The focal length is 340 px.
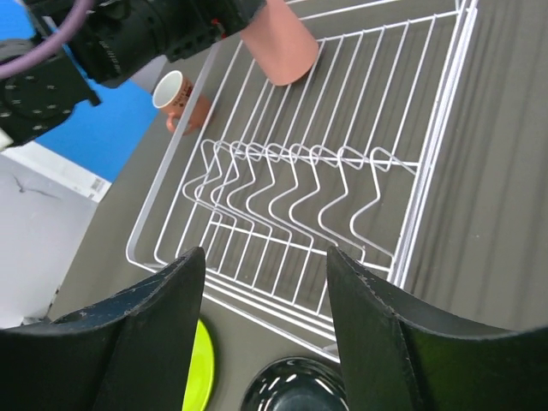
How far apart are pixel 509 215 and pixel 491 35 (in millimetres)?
206

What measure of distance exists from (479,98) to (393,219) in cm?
15.4

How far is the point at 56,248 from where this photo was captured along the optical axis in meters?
0.746

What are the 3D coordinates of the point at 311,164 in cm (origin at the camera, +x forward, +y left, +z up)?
(42.9, -4.8, 5.5)

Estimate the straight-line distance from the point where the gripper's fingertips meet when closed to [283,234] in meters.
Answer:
0.268

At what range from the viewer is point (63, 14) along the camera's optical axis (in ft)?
0.823

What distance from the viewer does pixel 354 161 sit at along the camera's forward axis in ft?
1.285

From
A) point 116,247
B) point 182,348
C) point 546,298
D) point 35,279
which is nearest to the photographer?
point 182,348

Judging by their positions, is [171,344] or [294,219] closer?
[171,344]

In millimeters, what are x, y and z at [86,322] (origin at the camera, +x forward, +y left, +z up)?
(70, 39, -24)

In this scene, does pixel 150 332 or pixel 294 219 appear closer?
pixel 150 332

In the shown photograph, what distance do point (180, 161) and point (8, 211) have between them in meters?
0.385

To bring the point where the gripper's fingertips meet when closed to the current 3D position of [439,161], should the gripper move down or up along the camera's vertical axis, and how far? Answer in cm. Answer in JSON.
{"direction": "up", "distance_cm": 6.8}

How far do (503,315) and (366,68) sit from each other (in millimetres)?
323

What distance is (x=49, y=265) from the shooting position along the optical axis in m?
0.742

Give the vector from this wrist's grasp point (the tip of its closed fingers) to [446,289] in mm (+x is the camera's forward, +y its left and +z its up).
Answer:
(153, -160, -54)

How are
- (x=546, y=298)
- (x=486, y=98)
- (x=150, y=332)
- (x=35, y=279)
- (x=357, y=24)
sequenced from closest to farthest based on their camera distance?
(x=150, y=332) < (x=546, y=298) < (x=486, y=98) < (x=357, y=24) < (x=35, y=279)

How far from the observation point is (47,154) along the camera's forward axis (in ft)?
2.110

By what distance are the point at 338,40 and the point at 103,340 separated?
51.5 centimetres

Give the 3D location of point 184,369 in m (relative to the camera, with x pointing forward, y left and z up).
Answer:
(0.112, 0.030, -0.054)

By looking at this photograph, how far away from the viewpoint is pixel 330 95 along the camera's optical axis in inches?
17.80

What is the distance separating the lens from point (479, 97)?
344 mm

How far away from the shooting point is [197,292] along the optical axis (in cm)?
13.0

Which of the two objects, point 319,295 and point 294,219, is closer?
point 319,295

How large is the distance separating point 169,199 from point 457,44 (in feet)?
1.530

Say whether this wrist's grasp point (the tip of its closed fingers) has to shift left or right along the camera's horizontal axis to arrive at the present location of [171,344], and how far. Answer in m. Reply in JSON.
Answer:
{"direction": "left", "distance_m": 0.026}

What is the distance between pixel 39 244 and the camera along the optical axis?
0.720m
